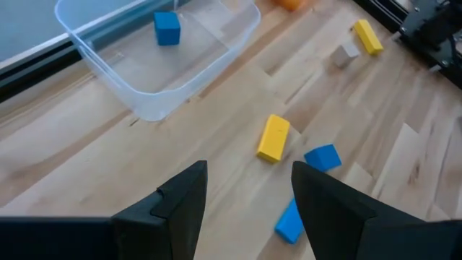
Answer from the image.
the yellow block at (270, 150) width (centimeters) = 3.2
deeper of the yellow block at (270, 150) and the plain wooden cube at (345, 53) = plain wooden cube
